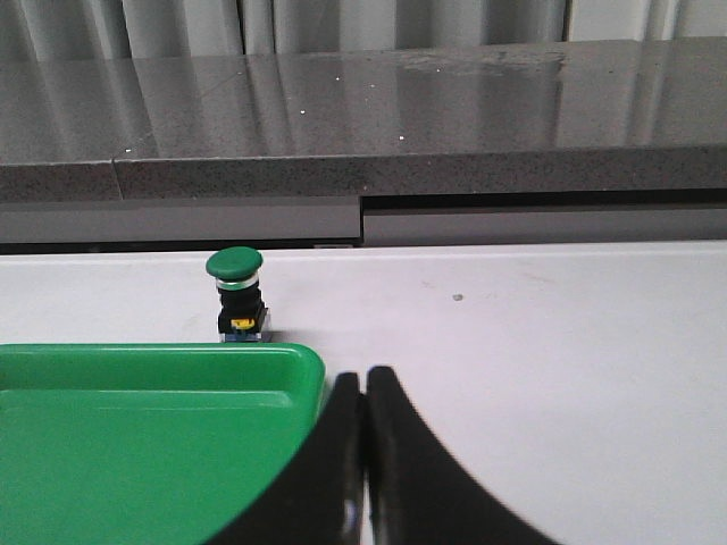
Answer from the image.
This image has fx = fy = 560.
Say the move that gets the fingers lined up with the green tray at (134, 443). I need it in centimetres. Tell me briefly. 14.0 cm left and 15.3 cm down, roughly.
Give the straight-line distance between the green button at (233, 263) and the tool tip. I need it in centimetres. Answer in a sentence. It's 27.6 cm.
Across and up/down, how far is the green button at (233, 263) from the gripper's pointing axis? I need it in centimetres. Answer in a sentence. Go 9.0 cm left and 6.4 cm down.
